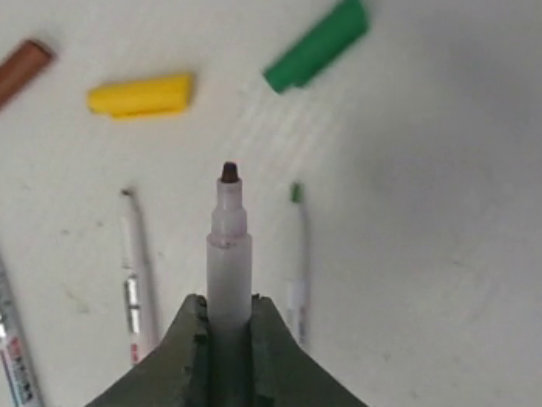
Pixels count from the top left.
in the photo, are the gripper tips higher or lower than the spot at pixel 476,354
higher

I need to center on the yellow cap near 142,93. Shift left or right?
left

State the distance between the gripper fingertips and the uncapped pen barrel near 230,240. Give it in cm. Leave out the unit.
4

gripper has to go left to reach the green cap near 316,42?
no

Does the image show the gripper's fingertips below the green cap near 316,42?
yes

